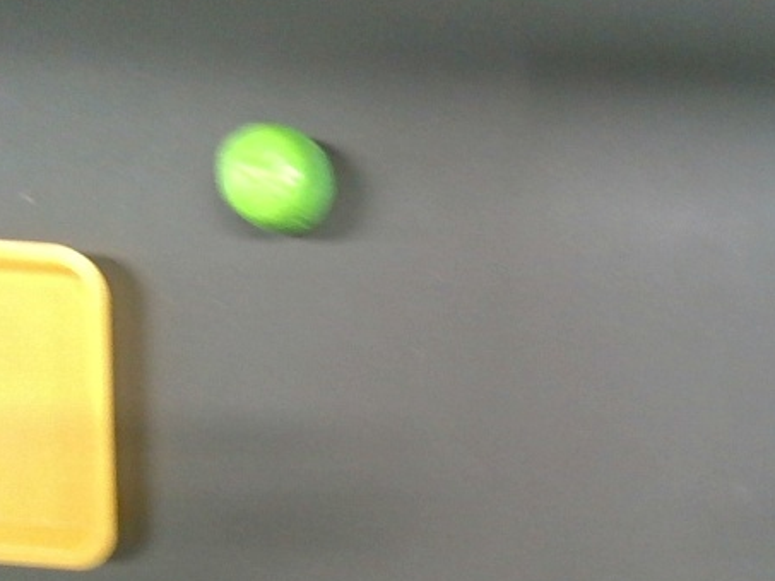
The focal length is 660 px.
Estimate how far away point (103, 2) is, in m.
0.49
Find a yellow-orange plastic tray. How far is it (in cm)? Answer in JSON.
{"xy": [12, 474], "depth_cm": 56.0}
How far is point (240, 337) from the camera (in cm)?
53.8
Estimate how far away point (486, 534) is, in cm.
56.6
